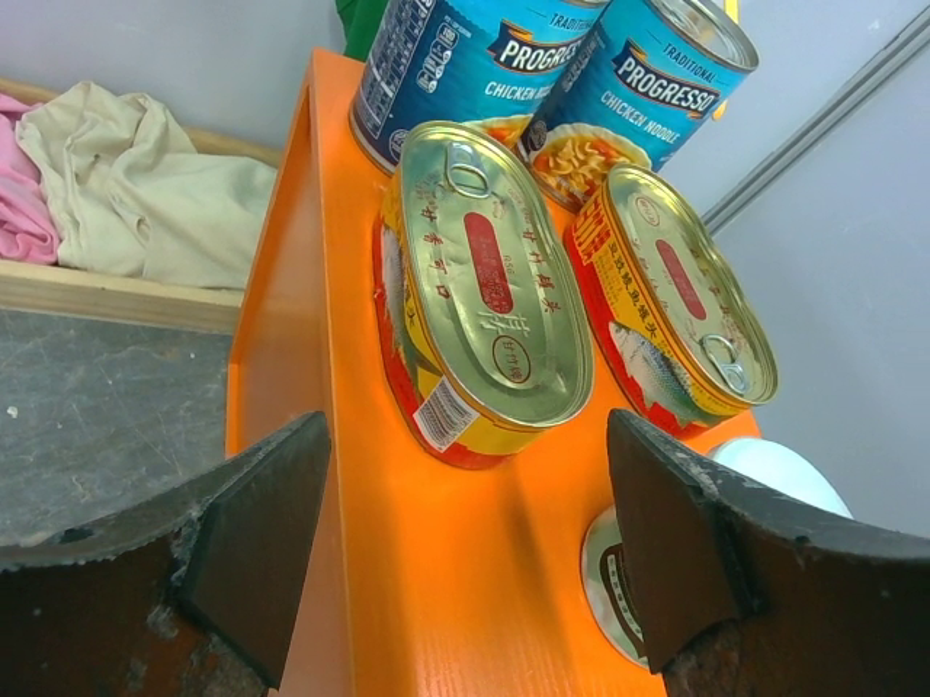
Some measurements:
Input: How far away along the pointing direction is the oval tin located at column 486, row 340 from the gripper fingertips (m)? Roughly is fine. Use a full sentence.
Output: In the gripper's forward direction, the gap from the tips to the oval tin located at column 486, row 340 measures 0.05 m.
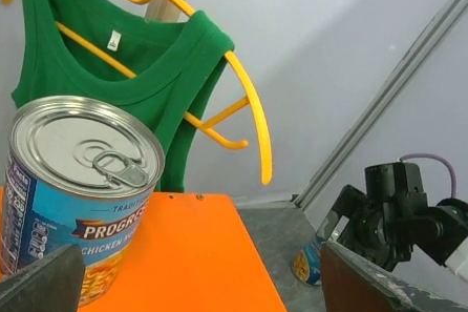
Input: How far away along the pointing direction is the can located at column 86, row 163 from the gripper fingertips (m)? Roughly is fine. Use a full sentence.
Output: In the gripper's forward direction, the gap from the tips to the can located at column 86, row 163 measures 0.07 m.
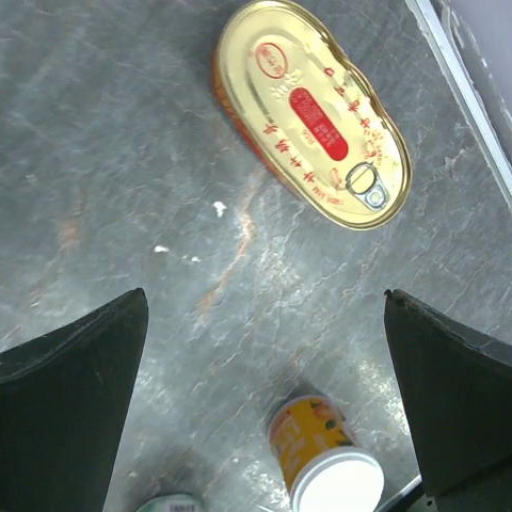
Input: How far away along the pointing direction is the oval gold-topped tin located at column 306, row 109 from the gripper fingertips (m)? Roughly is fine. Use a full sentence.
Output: In the gripper's forward direction, the gap from the tips to the oval gold-topped tin measures 0.13 m.
